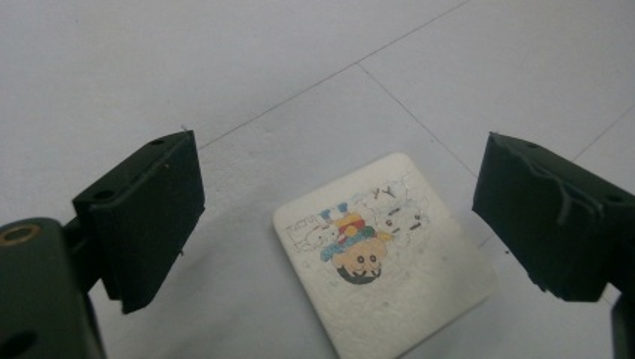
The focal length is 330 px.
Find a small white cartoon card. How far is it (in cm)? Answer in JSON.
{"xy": [396, 272], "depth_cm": 10.7}
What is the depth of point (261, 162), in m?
0.128
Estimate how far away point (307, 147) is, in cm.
13.2
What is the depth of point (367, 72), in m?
0.151
